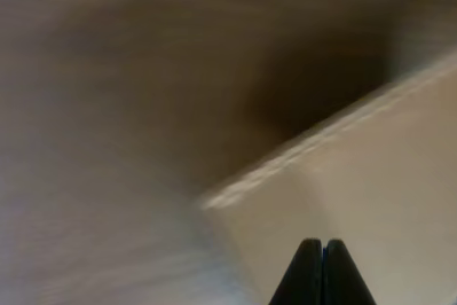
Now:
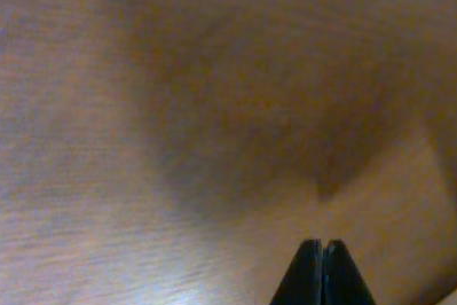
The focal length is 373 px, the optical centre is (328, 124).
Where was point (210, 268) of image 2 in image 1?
[188, 156]
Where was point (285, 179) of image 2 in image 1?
[218, 113]
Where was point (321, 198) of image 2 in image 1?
[240, 126]
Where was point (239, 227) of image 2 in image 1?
[199, 136]
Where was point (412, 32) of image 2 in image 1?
[271, 42]
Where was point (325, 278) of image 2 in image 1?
on the gripper
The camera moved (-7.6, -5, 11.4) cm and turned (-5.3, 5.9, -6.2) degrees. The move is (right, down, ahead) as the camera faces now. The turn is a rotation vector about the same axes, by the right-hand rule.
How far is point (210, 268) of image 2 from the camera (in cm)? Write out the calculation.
Match in image 1: (188, 156)
Lens distortion: small
Corrected for the turn = (188, 156) rotated by (5.3, -5.9, 6.2) degrees = (142, 104)
Parallax in y = 104 − 268 = -164 px
Pixels from centre = 104 − 124 = -20 px
Depth = (focal length × move down − pixels from centre × move ahead) ÷ parallax = (373 × (-5) − (-20) × 11.4) ÷ (-164) = (-1865 − (-228)) ÷ (-164) = -1637 ÷ (-164) = 10.0 cm
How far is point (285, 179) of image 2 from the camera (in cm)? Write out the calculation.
Match in image 1: (218, 113)
Lens distortion: small
Corrected for the turn = (218, 113) rotated by (5.3, -5.9, 6.2) degrees = (178, 63)
Parallax in y = 63 − 179 = -116 px
Pixels from centre = 63 − 124 = -61 px
Depth = (focal length × move down − pixels from centre × move ahead) ÷ parallax = (373 × (-5) − (-61) × 11.4) ÷ (-116) = (-1865 − (-695.4)) ÷ (-116) = -1169.6 ÷ (-116) = 10.1 cm
